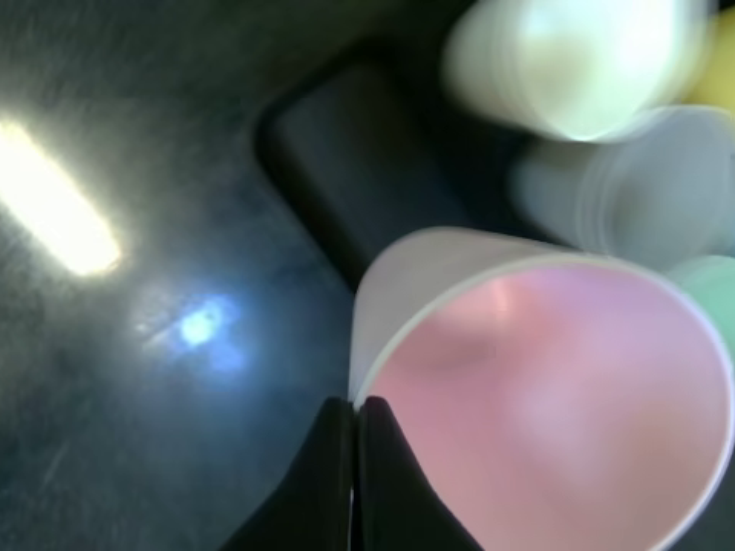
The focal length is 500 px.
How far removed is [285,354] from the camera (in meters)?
0.295

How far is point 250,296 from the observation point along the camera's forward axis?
279 millimetres

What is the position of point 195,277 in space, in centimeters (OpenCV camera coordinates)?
(-9.5, 0.1, 26.7)

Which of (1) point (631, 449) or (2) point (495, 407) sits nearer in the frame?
(1) point (631, 449)

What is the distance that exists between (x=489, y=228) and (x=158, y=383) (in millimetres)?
217

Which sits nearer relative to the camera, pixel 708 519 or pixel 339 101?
pixel 339 101

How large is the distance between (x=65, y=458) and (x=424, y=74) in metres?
0.298

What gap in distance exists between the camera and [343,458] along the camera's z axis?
0.247 ft

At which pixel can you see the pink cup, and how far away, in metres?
(545,404), 0.144 metres

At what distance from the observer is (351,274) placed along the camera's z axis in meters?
0.291

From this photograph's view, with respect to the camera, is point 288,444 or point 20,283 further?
point 288,444

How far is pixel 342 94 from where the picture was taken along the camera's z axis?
0.265 meters

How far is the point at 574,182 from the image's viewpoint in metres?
0.240

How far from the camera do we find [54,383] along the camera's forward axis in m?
0.258

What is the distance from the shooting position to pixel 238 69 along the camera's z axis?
0.247 m

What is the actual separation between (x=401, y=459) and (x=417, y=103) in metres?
0.238

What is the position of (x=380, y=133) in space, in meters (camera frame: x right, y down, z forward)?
(0.007, -0.078, 0.276)

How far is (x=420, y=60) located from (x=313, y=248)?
118 millimetres
